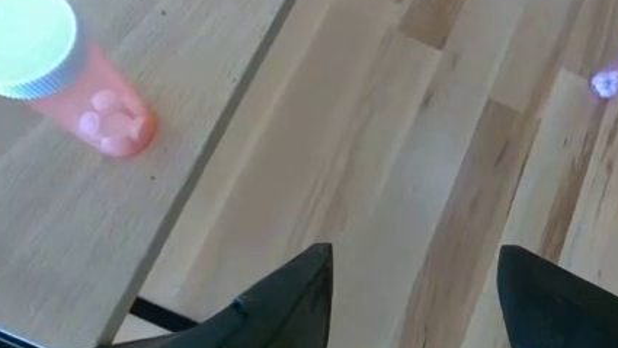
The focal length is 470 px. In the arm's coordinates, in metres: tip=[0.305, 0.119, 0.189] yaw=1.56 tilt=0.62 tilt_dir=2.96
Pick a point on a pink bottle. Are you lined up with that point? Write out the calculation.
Pink bottle: at (44, 66)
Spot straight below the gripper: (361, 298)
Offset right in the image: about -0.087 m
Offset up in the image: about 0.043 m
Image right, in the arm's axes = (cos(yaw), sin(yaw)) = (cos(1.56), sin(1.56)) = (0.011, 1.000)
Image up, in the arm's axes = (-sin(yaw), cos(yaw)) = (-1.000, 0.011)
Move = offset right * image right + offset up * image up = -0.087 * (0.011, 1.000) + 0.043 * (-1.000, 0.011) = (-0.044, -0.087) m
Goal = tip + move = (0.305, 0.119) + (-0.044, -0.087) = (0.261, 0.032) m
Length of the move = sqrt((-0.044)^2 + (-0.087)^2) = 0.097 m
Lined up (within 0.02 m)? 0.097 >= 0.02, so no
